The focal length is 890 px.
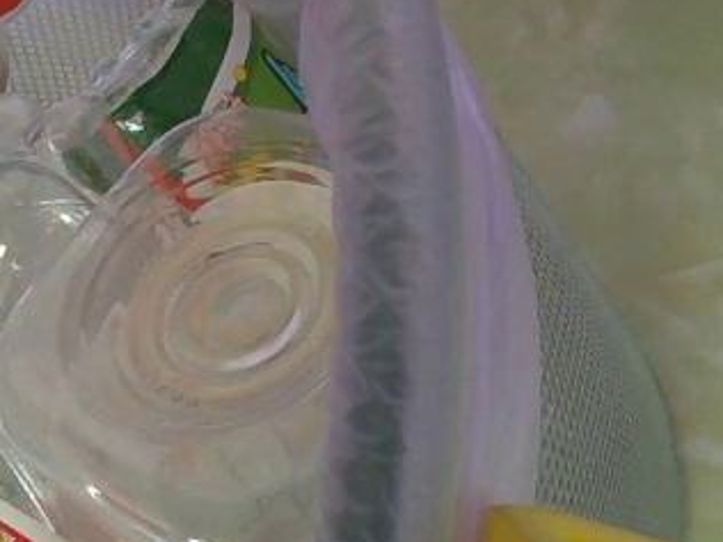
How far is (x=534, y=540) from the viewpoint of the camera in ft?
0.28

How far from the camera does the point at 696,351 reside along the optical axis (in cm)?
32.2

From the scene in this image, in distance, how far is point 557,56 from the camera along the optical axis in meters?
0.37

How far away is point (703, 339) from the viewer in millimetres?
322

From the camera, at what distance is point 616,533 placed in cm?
8.8

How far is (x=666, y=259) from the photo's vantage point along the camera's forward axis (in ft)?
1.09

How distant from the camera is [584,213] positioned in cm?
35.0
